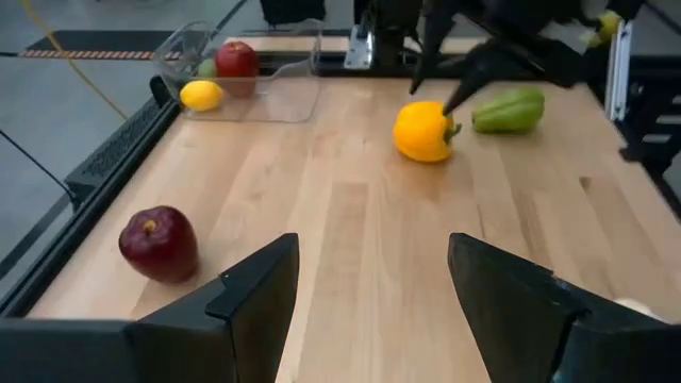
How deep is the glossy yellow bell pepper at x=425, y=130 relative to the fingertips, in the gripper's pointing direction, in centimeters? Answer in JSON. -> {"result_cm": 35.7}
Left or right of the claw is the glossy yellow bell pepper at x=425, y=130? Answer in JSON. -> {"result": "right"}
